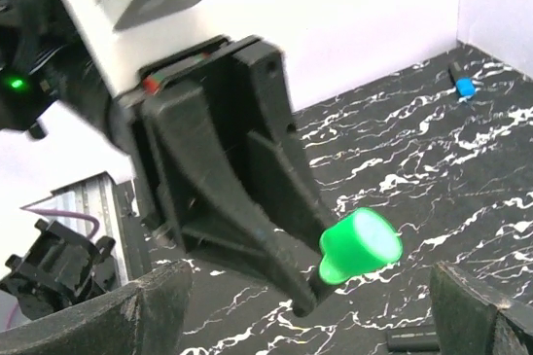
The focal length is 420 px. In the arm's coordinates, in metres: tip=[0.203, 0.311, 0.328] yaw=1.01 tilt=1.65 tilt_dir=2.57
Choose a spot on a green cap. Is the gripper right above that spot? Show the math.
Green cap: pixel (359, 244)
Going straight down, the gripper lands: below the image
Error right in the image ≈ 0.017 m
Error up in the image ≈ 0.019 m
Image right, in the arm's axes = (cos(yaw), sin(yaw)) = (cos(1.01), sin(1.01)) = (0.532, 0.847)
Image up, in the arm's axes = (-sin(yaw), cos(yaw)) = (-0.847, 0.532)
Move = error right × image right + error up × image up = 0.017 × (0.532, 0.847) + 0.019 × (-0.847, 0.532) = (-0.007, 0.025) m
New position = tip + move = (0.203, 0.311) + (-0.007, 0.025) = (0.196, 0.336) m
Length of the move = √((-0.007)² + 0.025²) = 0.026 m
Lined up (within 0.02 m)? 0.026 ≥ 0.02, so no
